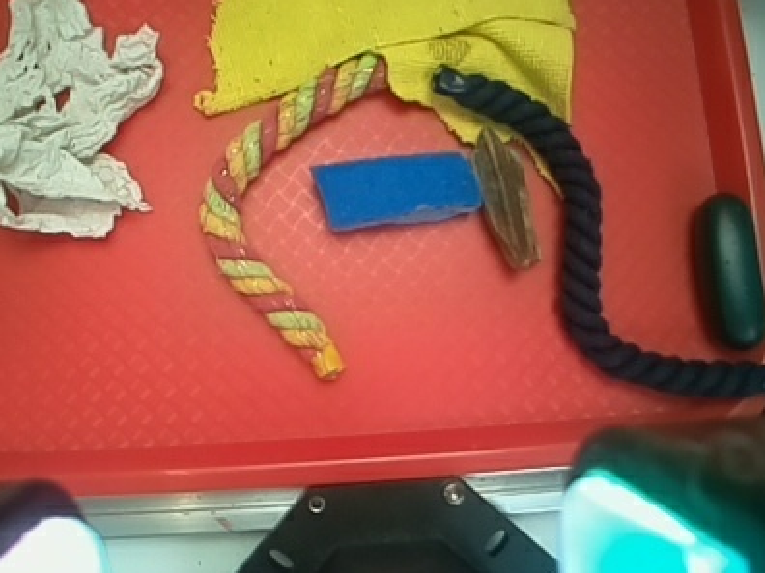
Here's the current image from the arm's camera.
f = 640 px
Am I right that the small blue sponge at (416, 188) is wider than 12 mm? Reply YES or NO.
YES.
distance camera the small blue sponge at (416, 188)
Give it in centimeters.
27.9
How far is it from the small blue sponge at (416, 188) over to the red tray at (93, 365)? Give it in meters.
0.166
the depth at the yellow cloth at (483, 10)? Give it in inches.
11.2
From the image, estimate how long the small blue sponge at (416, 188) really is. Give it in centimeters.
6.8
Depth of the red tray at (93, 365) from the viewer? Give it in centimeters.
28.9
